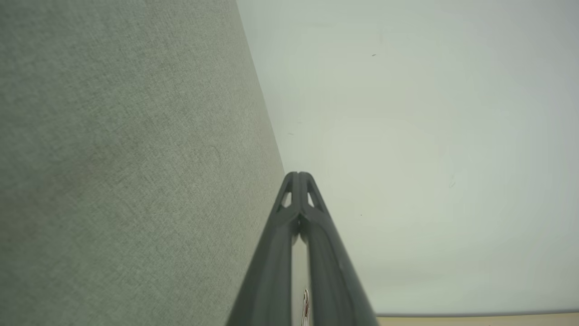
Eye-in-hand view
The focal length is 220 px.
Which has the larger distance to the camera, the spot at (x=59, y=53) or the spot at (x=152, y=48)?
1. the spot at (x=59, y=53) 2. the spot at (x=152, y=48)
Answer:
2
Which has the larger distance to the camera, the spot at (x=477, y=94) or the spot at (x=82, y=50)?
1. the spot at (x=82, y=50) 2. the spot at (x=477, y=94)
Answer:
2
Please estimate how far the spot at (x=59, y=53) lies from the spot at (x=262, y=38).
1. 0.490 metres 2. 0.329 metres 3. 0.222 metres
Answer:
1
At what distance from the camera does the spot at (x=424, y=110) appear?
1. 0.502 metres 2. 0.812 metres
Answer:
1
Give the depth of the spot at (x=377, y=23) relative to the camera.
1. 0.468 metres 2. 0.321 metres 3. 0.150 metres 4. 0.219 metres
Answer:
1
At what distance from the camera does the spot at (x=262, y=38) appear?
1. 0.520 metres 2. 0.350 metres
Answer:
1
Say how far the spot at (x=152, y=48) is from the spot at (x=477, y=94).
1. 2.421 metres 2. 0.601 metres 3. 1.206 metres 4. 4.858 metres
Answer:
2
